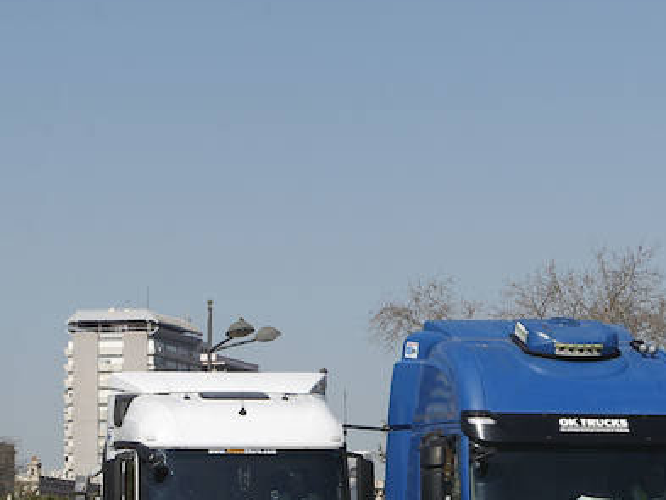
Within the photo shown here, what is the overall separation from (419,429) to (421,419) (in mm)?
115

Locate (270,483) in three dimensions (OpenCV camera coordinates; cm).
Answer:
(-67, 248, 2405)

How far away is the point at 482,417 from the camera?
1892 cm

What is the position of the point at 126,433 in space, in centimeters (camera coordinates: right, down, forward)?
(-228, 202, 2509)

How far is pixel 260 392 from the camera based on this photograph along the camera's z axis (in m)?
24.7

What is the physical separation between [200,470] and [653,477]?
646 centimetres

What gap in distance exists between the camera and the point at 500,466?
18841 mm

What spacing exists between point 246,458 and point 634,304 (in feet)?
103

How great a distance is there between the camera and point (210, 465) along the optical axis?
24.0 metres

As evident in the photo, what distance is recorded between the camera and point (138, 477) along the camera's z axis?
79.0ft

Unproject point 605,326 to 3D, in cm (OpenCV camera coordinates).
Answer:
(251, 70, 2072)

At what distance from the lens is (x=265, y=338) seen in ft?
159

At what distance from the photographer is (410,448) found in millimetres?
20734

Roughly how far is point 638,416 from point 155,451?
6.72m

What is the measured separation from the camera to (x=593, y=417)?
18970 mm

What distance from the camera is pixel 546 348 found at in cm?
1969

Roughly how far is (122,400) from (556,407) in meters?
7.97
